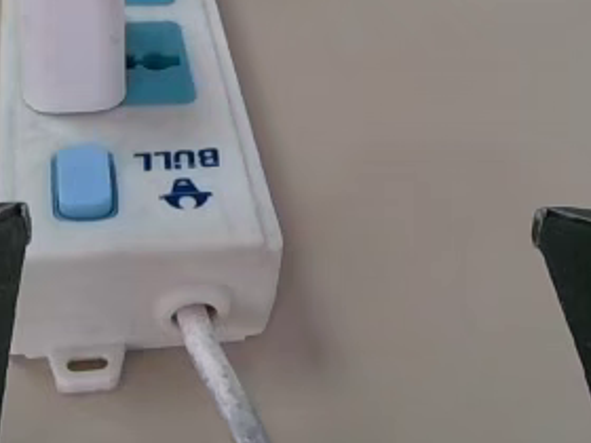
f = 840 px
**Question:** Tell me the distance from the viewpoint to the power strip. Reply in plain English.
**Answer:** It's 17.5 centimeters away.

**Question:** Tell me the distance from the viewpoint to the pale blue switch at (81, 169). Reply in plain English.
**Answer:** It's 17.4 centimeters away.

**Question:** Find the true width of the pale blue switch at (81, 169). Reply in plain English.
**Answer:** My estimate is 1.3 centimeters.

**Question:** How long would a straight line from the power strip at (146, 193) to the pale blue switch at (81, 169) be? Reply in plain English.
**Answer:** They're about 1.4 centimeters apart.

